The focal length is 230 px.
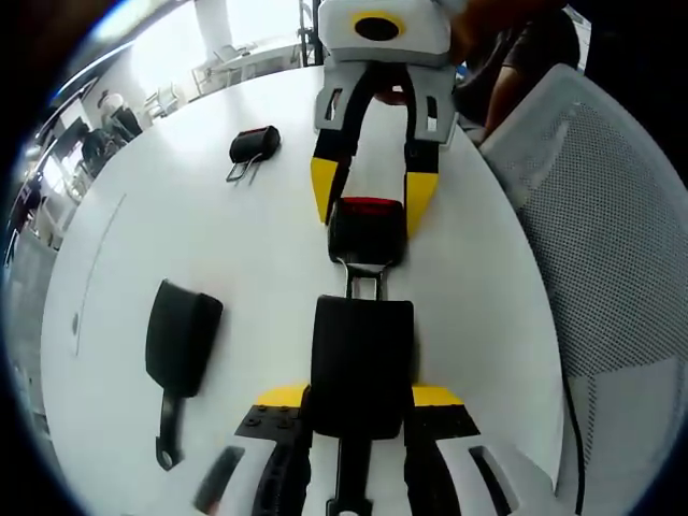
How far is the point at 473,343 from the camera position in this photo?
0.13 m

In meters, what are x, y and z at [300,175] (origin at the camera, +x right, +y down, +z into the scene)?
(-0.049, -0.090, 0.190)

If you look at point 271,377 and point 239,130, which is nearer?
point 271,377

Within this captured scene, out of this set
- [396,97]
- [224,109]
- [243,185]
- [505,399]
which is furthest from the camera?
[224,109]

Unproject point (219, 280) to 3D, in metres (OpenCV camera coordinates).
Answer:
(-0.101, 0.004, 0.149)

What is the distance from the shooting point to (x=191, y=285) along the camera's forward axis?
14.8 centimetres

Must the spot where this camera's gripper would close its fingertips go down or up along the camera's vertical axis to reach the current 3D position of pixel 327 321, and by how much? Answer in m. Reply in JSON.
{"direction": "up", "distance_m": 0.037}

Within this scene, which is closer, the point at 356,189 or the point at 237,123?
the point at 356,189

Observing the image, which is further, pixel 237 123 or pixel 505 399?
pixel 237 123

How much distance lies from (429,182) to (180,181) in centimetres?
28.3

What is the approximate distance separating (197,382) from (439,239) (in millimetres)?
200

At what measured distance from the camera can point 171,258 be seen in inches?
6.25

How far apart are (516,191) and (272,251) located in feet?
0.81

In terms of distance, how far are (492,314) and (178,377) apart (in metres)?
0.21

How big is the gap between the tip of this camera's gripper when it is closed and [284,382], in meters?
0.05

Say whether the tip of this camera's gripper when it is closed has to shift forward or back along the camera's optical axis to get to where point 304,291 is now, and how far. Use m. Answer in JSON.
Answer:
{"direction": "forward", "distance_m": 0.029}

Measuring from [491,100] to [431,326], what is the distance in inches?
25.84

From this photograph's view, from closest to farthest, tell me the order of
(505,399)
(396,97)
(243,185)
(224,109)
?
1. (505,399)
2. (396,97)
3. (243,185)
4. (224,109)

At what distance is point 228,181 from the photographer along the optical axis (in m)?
0.19

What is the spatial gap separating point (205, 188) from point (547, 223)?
0.35 metres

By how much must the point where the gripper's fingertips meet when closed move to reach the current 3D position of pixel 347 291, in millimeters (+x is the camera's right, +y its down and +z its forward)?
(-8, -48, 25)

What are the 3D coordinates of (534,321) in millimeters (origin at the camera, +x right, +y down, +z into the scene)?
(136, 36, 131)

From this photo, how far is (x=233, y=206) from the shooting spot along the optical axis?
0.586 feet

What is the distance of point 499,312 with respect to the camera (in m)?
0.14

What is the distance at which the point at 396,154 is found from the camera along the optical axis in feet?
0.66

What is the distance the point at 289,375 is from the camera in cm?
12.3

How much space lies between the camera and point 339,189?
156 millimetres
